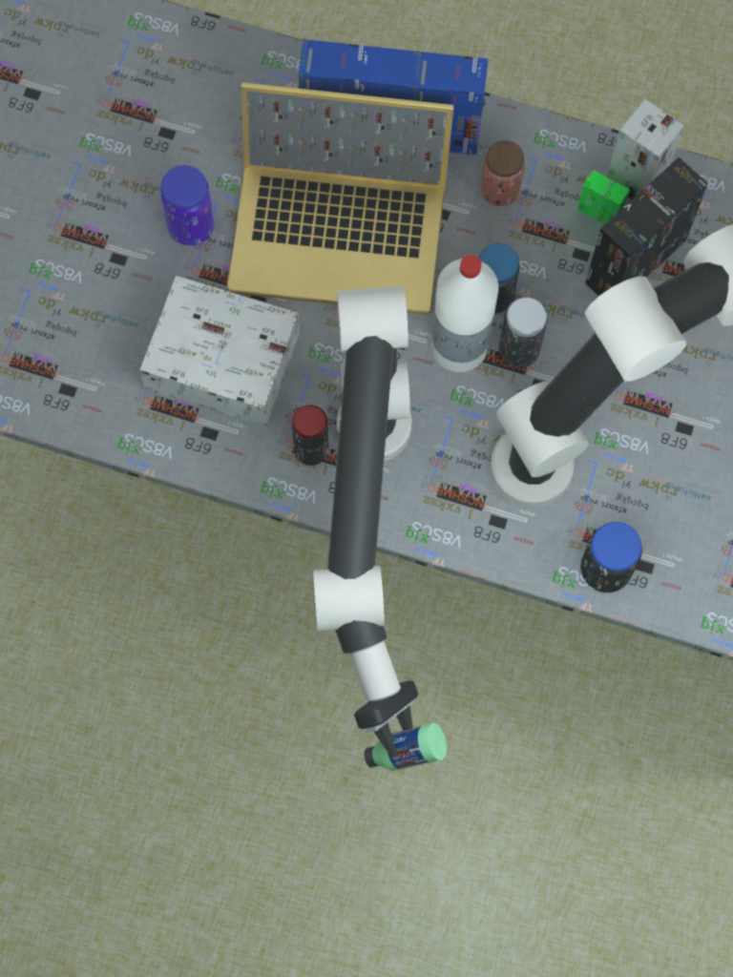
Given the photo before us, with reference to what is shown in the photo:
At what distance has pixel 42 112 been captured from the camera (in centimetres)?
323.5

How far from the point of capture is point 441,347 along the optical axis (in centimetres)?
304.5

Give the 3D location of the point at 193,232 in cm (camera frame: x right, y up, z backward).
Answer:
(-26.7, 39.6, -311.6)

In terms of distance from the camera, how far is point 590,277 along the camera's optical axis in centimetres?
311.8

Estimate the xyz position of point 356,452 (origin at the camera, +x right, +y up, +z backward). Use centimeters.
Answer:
(-1.4, 5.0, -280.4)

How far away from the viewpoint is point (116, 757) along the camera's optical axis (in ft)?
12.160

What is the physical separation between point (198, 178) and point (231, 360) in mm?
281

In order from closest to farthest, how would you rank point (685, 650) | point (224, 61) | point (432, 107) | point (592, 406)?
point (592, 406), point (432, 107), point (224, 61), point (685, 650)

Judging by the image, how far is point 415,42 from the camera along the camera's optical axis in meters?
4.149

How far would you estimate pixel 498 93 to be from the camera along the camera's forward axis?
411.6cm

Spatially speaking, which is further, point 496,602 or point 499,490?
point 496,602

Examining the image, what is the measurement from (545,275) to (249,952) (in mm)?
1338

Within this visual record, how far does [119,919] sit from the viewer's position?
11.876 feet

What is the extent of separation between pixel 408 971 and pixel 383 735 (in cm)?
95.1

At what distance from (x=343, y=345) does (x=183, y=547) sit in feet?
3.604

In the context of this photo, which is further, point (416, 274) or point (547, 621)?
point (547, 621)

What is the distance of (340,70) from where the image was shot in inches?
119.51
